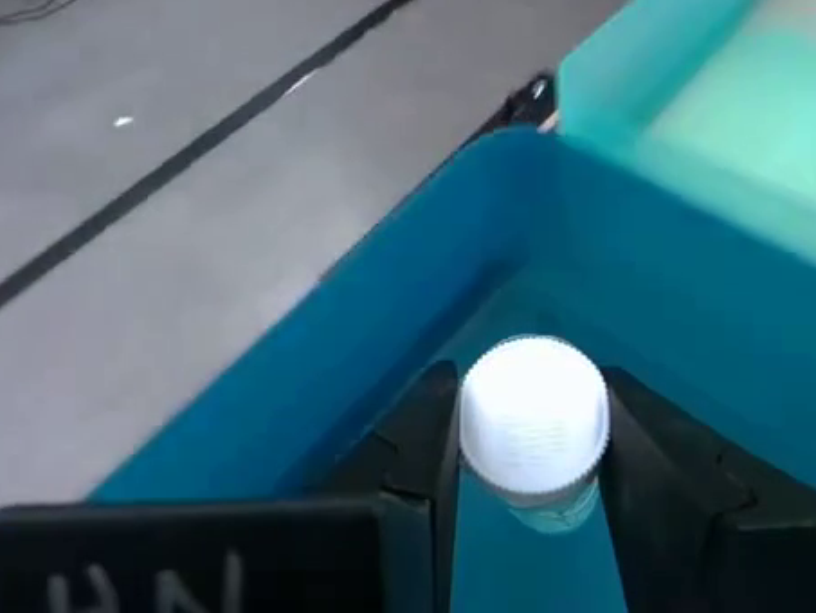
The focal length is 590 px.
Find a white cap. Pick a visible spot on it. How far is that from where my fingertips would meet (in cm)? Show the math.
Where the fingertips would meet: at (539, 396), depth ≈ 11.0 cm
White cap: at (534, 393), depth ≈ 9.4 cm
Ahead = object depth − fingertip depth = 9.4 − 11.0 = -1.6 cm
Right of the fingertips ≈ -0.2 cm
Down from the fingertips ≈ -0.3 cm
Distance = √(ahead² + right² + down²) = √((-1.6)² + (-0.2)² + (-0.3)²) = 1.6 cm
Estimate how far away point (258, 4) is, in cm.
194.6
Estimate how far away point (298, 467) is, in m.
0.173
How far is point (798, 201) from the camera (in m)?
0.229
